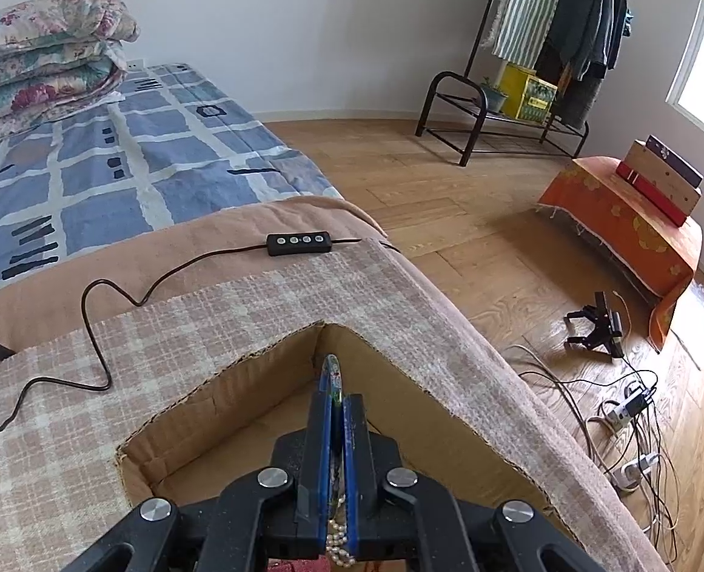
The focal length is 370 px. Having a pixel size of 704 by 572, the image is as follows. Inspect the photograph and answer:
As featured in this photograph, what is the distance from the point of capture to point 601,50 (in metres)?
1.32

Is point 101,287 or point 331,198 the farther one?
point 331,198

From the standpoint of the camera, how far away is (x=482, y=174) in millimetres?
1569

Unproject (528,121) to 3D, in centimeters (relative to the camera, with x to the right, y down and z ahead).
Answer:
(97.4, -91.7, 175.4)

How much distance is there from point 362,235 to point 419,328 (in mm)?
149

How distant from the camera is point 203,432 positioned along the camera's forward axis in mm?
208

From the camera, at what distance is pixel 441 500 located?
70mm

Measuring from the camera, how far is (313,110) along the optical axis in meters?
1.58

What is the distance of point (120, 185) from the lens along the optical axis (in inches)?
17.61

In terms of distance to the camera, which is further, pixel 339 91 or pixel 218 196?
pixel 339 91

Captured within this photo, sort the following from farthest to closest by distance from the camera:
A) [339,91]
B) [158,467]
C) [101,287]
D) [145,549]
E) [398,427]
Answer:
[339,91]
[101,287]
[398,427]
[158,467]
[145,549]

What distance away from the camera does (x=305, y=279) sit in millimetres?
358

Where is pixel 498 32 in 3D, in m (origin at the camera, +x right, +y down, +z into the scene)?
(0.656, -1.125, 1.278)

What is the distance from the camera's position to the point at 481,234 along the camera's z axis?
1170mm

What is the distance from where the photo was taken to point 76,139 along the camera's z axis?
0.54 metres

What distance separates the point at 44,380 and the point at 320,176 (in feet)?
1.50

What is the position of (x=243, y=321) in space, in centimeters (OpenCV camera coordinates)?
(-9.2, 3.0, 30.7)

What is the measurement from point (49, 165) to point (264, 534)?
2.295 feet

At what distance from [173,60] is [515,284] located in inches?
54.60

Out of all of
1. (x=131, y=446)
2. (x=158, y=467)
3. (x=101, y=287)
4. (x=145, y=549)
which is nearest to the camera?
(x=145, y=549)

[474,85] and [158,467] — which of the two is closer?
[158,467]

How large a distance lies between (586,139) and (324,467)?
3067mm

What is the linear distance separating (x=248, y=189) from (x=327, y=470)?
18.24 inches
